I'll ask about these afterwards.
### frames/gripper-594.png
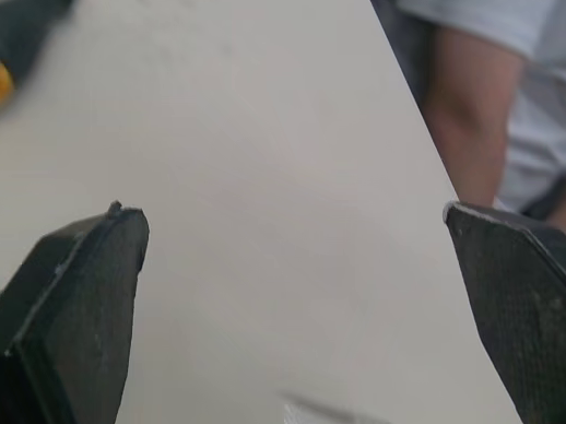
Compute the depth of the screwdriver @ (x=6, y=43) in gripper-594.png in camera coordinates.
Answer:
about 0.159 meters
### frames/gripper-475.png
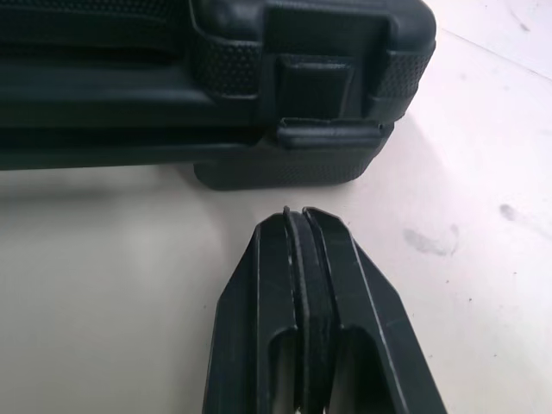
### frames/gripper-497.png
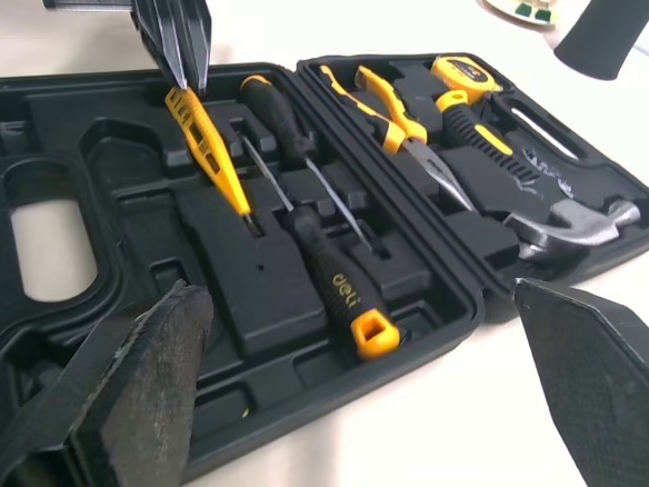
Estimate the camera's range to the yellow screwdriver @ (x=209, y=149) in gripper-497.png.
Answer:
about 0.236 meters
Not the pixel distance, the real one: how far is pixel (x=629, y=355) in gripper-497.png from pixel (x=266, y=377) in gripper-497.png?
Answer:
about 0.136 meters
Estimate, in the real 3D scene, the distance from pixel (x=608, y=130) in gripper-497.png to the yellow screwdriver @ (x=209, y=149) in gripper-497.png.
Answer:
about 0.383 meters
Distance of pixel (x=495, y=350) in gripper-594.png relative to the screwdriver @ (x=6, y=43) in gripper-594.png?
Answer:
about 0.189 meters
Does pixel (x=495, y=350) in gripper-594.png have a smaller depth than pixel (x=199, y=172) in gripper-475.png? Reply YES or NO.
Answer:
YES
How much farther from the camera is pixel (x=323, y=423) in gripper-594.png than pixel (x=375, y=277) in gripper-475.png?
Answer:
0.070 meters
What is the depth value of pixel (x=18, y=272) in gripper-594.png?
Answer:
about 0.061 meters
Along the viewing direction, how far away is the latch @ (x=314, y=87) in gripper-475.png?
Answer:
about 0.076 meters
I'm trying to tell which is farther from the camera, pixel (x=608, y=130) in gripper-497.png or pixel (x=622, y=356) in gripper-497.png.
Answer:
pixel (x=608, y=130) in gripper-497.png
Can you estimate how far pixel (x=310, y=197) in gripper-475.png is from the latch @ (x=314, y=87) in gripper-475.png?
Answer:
about 0.054 meters
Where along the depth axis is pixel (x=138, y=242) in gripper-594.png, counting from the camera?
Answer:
about 0.094 meters
